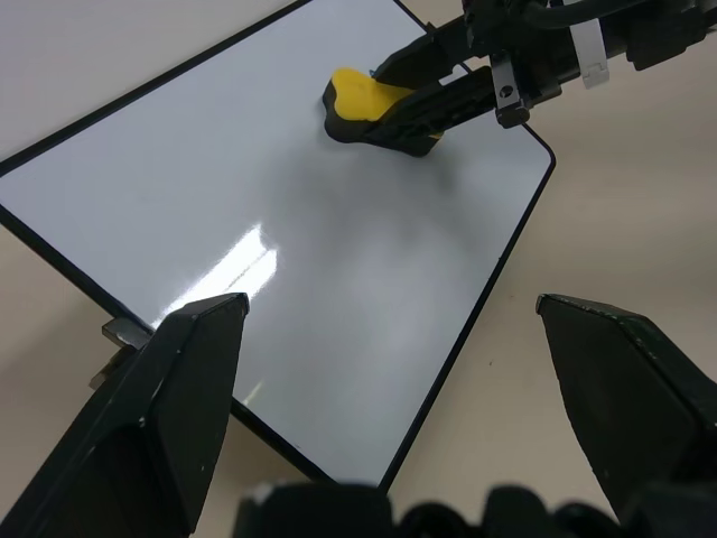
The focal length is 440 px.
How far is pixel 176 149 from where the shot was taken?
0.188 m

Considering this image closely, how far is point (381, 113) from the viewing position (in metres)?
0.235

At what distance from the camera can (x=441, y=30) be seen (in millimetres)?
217

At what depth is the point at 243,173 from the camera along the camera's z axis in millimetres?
201

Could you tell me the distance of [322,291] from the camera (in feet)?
0.659

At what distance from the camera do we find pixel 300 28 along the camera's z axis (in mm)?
249

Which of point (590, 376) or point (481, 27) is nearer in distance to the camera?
point (590, 376)

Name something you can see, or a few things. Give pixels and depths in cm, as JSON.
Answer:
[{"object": "glossy black-framed whiteboard", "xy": [168, 179], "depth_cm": 18.1}]

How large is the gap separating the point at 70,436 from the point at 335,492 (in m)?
0.036

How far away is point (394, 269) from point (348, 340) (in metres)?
0.046

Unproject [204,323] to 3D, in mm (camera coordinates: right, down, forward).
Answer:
(-27, 9, 77)

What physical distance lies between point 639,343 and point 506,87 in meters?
0.160

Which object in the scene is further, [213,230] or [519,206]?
[519,206]

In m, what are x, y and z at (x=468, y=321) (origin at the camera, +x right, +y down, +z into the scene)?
(0.058, 0.026, 0.232)

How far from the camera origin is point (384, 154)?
0.247 metres

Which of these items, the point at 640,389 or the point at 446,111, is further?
the point at 446,111

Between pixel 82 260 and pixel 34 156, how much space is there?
45mm

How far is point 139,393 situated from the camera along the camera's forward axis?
61mm
